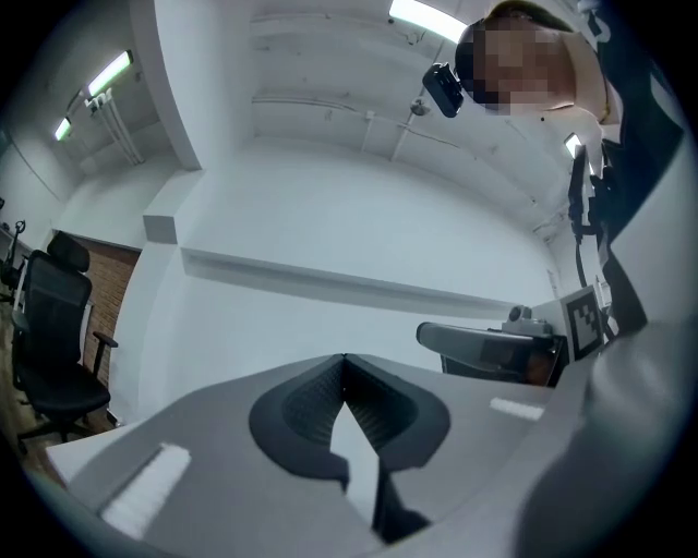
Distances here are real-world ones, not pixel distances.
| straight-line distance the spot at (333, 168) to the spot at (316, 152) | 0.38 metres. |
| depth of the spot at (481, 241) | 1.61 metres. |
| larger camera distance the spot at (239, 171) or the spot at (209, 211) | The spot at (239, 171). |
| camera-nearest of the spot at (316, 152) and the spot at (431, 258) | The spot at (431, 258). |
